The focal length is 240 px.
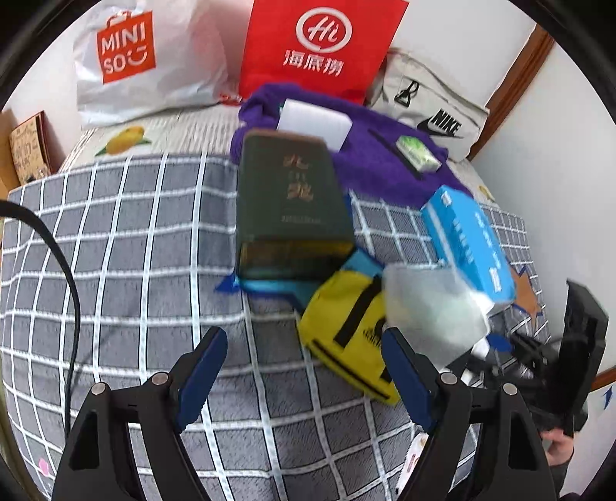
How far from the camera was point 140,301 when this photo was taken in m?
0.149

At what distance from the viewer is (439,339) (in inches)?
6.00

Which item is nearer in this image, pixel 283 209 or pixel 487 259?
pixel 283 209

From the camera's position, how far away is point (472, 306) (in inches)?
6.91

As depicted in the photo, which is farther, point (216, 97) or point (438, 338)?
point (216, 97)

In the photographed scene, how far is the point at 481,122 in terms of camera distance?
384 millimetres

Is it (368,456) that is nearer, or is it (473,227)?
(368,456)

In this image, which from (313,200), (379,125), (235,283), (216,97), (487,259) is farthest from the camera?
(379,125)

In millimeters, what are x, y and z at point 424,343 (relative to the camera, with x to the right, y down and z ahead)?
(87, 54, 148)

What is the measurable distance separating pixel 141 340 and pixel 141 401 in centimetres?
10.4

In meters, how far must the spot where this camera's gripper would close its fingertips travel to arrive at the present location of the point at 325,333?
0.031

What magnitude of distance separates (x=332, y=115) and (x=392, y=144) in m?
0.184

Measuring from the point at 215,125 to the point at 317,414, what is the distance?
0.355 meters

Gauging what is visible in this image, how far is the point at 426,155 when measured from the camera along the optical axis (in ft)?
1.105

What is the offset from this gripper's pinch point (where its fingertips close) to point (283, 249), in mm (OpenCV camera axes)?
(-13, -46, 18)

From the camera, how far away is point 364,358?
15.7 cm

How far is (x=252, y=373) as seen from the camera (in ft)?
0.479

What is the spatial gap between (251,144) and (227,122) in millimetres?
164

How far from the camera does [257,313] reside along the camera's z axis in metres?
0.174

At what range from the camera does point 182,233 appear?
179 mm

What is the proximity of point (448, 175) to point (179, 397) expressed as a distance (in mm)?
446

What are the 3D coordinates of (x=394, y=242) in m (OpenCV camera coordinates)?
(0.100, -0.028, 0.249)

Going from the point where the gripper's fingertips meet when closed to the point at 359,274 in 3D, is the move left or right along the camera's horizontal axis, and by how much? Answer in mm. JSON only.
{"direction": "right", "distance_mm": 43}

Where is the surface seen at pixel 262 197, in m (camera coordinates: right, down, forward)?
(-0.027, -0.046, 0.148)

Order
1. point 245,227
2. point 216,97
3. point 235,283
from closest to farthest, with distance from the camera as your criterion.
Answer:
point 245,227 < point 235,283 < point 216,97

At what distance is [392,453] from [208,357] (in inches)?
6.87

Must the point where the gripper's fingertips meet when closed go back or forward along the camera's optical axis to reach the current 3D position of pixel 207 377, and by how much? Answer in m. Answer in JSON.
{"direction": "back", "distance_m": 0.045}
